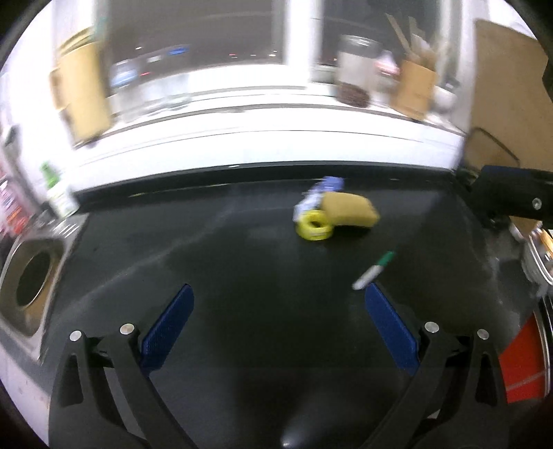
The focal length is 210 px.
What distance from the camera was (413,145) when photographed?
1.470 ft

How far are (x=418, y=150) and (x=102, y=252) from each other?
794 mm

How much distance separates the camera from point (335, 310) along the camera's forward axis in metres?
0.271

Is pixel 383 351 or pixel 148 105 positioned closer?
pixel 383 351

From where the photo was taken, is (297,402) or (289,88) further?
(289,88)

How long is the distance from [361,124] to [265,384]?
1.646 ft

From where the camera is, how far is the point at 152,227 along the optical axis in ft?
1.220

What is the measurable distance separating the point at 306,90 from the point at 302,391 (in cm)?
56.2

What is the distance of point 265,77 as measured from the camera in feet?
1.278

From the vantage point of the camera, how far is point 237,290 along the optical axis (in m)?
0.291

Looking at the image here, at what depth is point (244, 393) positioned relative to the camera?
0.628 feet

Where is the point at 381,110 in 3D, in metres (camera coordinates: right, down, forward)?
(0.239, -0.260, 0.392)

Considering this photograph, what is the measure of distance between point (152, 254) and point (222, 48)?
0.449m

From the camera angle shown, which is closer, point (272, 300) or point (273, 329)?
point (273, 329)

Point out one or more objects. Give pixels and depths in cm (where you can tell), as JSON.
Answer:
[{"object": "green-capped marker", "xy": [373, 270], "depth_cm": 30.2}, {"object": "dark countertop", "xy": [242, 263], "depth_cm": 32.4}, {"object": "tan sponge", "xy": [351, 210], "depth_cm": 35.4}, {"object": "white window sill", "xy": [263, 138]}, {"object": "crumpled blue-white wrapper", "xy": [320, 193]}, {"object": "yellow tape roll", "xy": [315, 225], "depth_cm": 37.2}]

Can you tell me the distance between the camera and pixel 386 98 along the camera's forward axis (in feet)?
1.309

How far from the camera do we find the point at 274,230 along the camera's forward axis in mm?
372

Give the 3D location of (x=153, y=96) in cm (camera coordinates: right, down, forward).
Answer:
(-28.6, -29.5, 36.3)
